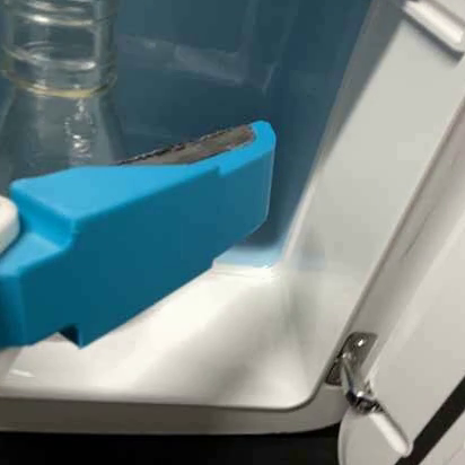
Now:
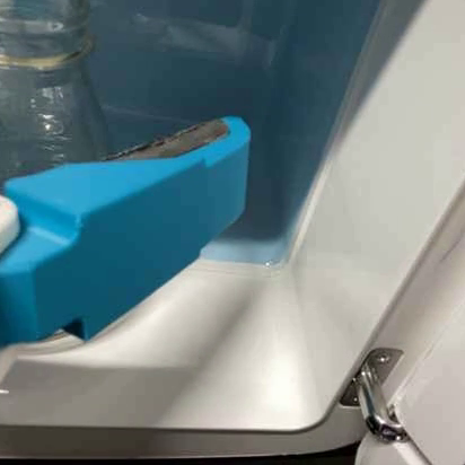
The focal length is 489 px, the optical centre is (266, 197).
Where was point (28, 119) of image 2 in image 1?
[62, 139]
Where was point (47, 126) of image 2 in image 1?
[77, 145]
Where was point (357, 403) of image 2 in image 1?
[339, 383]
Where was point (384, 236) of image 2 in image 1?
[358, 237]
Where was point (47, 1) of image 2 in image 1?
[83, 44]
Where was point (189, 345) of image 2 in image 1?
[193, 335]
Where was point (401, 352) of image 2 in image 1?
[375, 336]
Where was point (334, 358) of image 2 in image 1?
[319, 344]
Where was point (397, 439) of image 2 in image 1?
[372, 410]
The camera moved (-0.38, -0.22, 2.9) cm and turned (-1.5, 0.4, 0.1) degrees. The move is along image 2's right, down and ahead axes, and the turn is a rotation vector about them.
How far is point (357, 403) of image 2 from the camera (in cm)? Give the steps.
Match in image 1: (339, 383)
Lens distortion: small
Corrected for the turn = (339, 383) rotated by (1.5, -0.4, -0.1) degrees = (335, 368)
Disparity in y = 368 - 403 = -35 px
Pixels from centre = 368 - 197 = 171 px
Depth = (focal length · move down - pixels from centre · move ahead) / disparity = (489 · (-0.22) - 171 · 2.9) / (-35) = (-107.58 - 495.9) / (-35) = -603.48 / (-35) = 17.2 cm
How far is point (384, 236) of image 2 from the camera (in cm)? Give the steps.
Match in image 1: (358, 237)
Lens distortion: small
Corrected for the turn = (358, 237) rotated by (1.5, -0.4, -0.1) degrees = (354, 224)
Disparity in x = 354 - 384 = -30 px
Pixels from centre = 354 - 266 = 88 px
Depth = (focal length · move right - pixels from centre · move ahead) / disparity = (489 · (-0.38) - 88 · 2.9) / (-30) = (-185.82 - 255.2) / (-30) = -441.02 / (-30) = 14.7 cm
